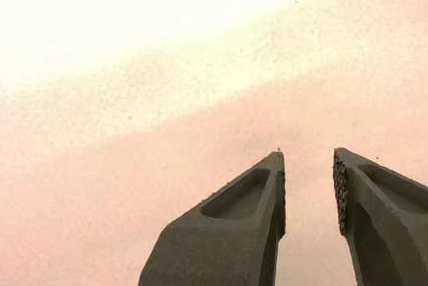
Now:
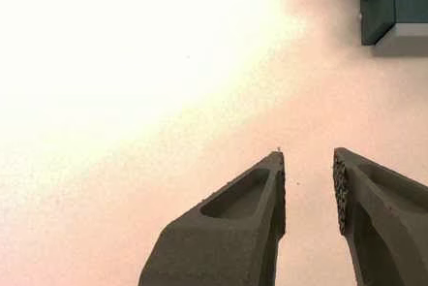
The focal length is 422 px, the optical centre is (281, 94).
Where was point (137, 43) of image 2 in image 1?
out of view
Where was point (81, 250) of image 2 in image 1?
[145, 174]
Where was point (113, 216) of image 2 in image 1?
[184, 147]
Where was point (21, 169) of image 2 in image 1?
[98, 77]
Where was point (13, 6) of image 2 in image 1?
out of view
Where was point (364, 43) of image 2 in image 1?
out of view
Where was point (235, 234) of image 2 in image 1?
on the gripper
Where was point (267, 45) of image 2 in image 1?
[379, 10]
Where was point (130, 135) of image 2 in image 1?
[218, 68]
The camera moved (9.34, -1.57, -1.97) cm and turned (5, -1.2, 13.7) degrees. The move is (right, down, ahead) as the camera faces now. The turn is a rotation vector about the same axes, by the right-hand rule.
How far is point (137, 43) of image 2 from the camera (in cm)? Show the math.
Match in image 1: out of view, so can't triangulate
Estimated depth ≈ 40.4 cm
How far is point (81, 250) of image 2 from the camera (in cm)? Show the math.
Match in image 1: (145, 174)
Lens distortion: small
Without the rotation = (145, 174) rotated by (-5, 1.2, -13.7) degrees = (179, 242)
Shift in x = 179 − 81 = 98 px
Pixels from centre = 179 − 281 = -102 px
Depth = (focal length × move right − pixels from centre × move ahead) / shift = (422 × 9.34 − (-102) × (-1.97)) / 98 = (3941.48 − 200.94) / 98 = 3740.54 / 98 = 38.2 cm
